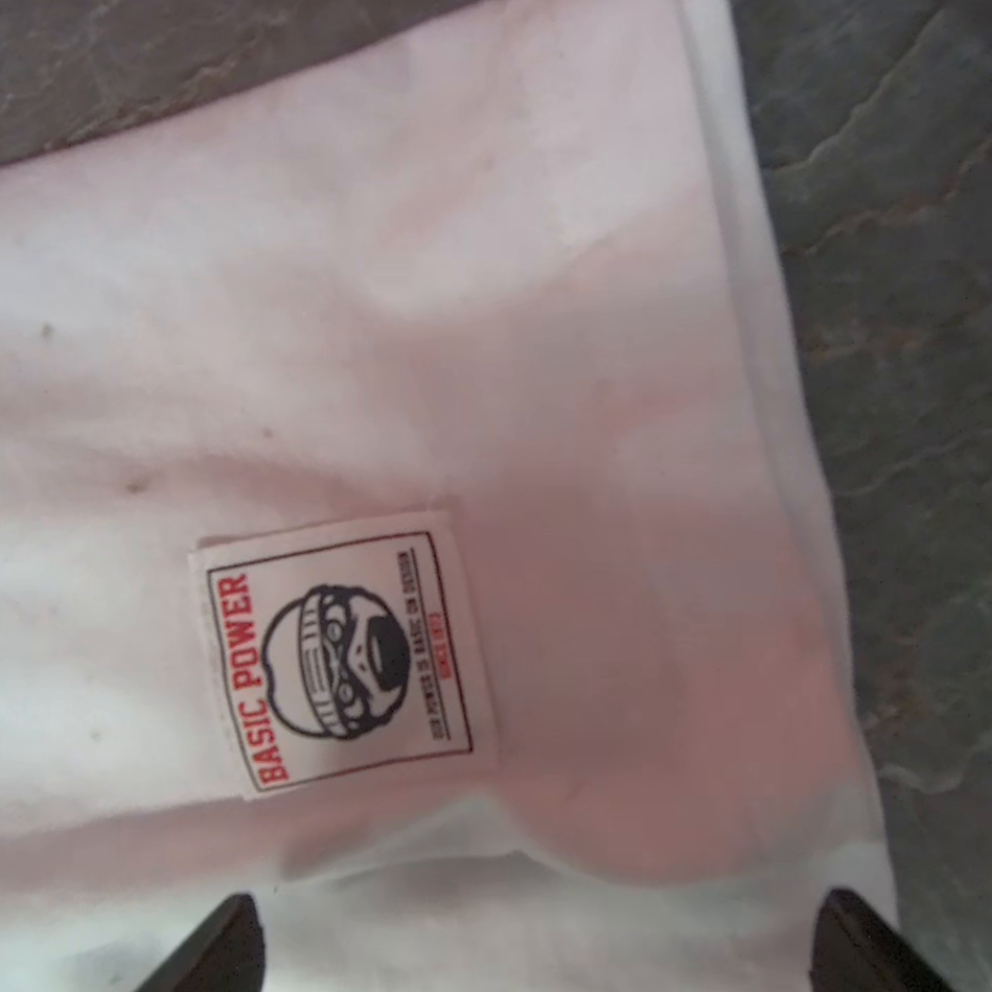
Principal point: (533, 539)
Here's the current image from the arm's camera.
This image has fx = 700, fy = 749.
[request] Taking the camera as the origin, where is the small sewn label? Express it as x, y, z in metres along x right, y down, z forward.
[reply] (-0.031, 0.011, 0.114)
